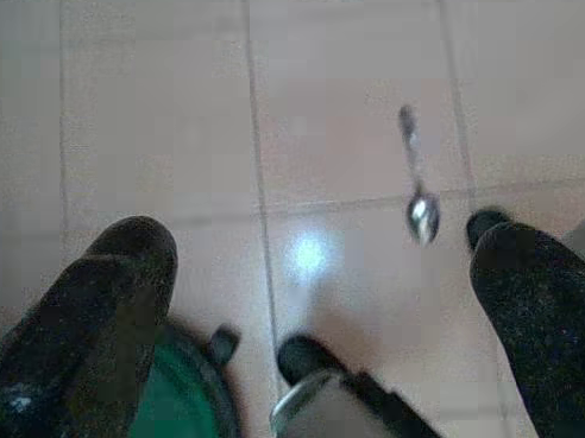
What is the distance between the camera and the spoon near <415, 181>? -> 65.9 centimeters.
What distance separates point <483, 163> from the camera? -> 65.7 centimeters.
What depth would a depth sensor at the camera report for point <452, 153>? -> 66.0 centimeters.
